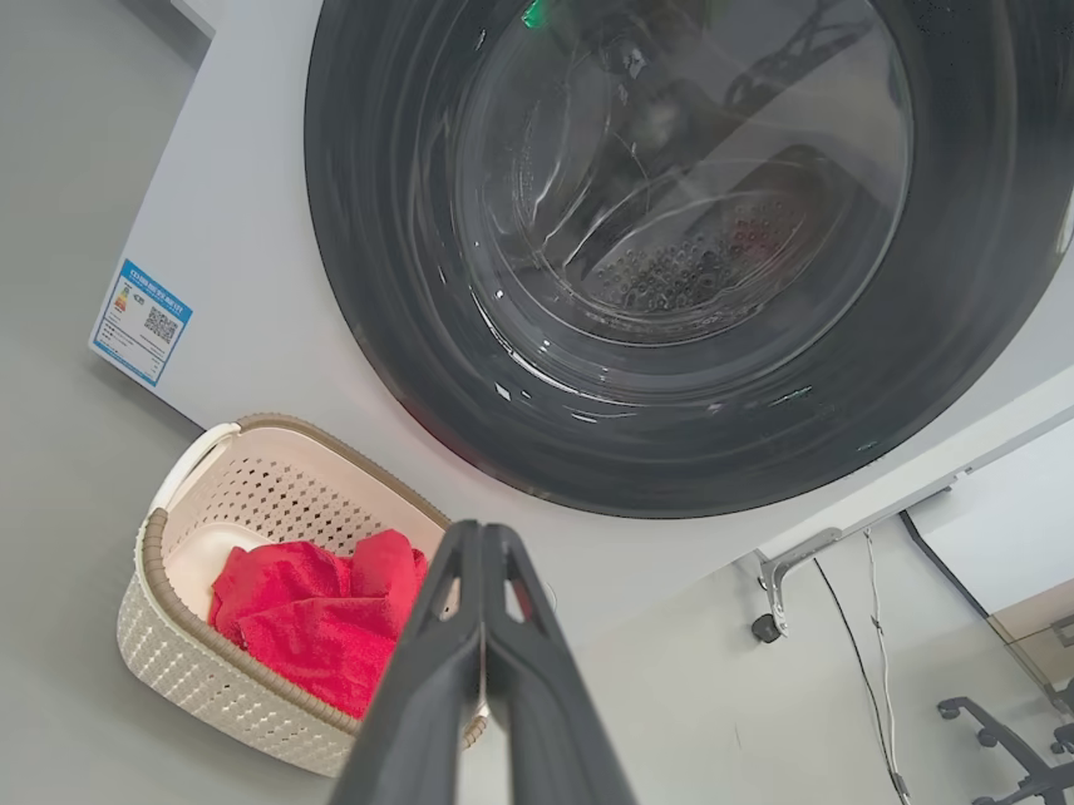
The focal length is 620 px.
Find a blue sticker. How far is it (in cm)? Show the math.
Location: (143, 315)
Endpoints: (106, 306), (177, 341)
Size in the image = √((177 - 106)² + (341 - 306)²) = 79 px
True size ≈ 6.6 cm
Depth = focal length × true size / size in the image = 620 × 6.6 / 79 = 51.8 cm
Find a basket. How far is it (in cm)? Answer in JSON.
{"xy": [266, 484], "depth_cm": 52.7}
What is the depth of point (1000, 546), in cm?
289.2
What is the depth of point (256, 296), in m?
0.482
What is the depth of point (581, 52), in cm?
37.8
